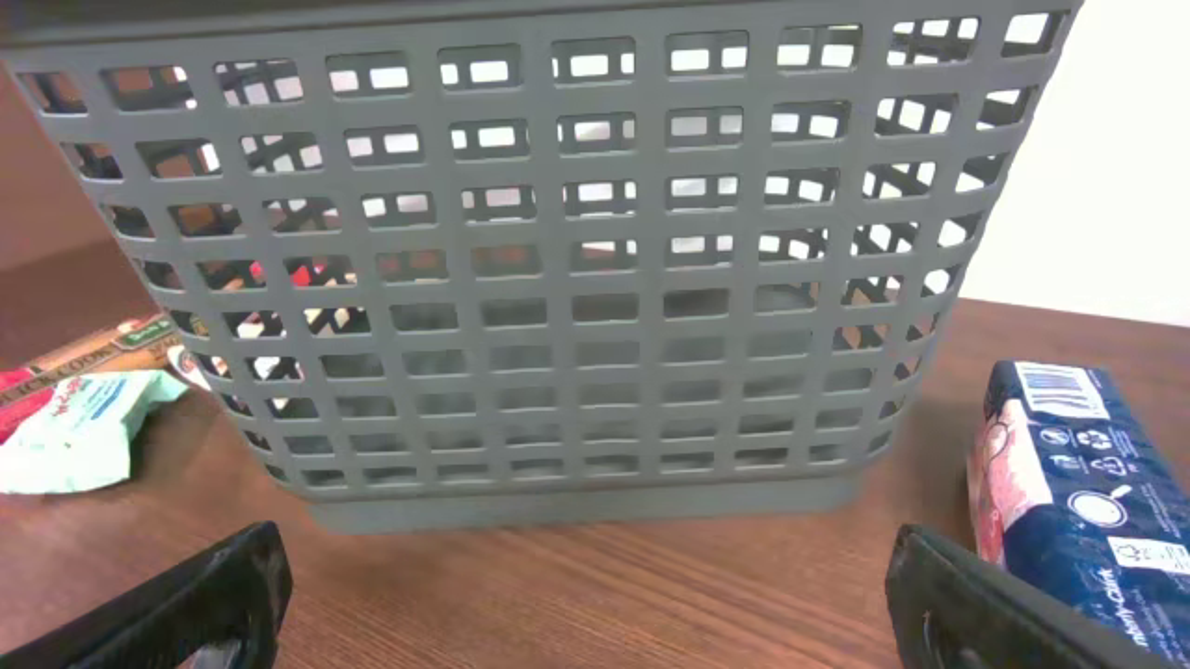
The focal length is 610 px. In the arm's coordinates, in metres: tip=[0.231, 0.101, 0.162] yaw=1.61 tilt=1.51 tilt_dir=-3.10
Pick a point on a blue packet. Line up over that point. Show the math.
Blue packet: at (1077, 485)
Where the gripper would land: below the picture
Gap right in the picture: about 0.191 m
Gap up in the picture: about 0.117 m
Picture right, in the arm's axes = (cos(yaw), sin(yaw)) = (cos(1.61), sin(1.61)) = (-0.039, 0.999)
Picture up, in the arm's axes = (-sin(yaw), cos(yaw)) = (-0.999, -0.039)
Move = gap right * picture right + gap up * picture up = 0.191 * (-0.039, 0.999) + 0.117 * (-0.999, -0.039) = (-0.124, 0.186) m
New position = tip + move = (0.231, 0.101) + (-0.124, 0.186) = (0.107, 0.287) m
Length of the move = sqrt((-0.124)^2 + 0.186^2) = 0.224 m
Lined up to begin with (within 0.02 m)? 0.224 >= 0.02, so no
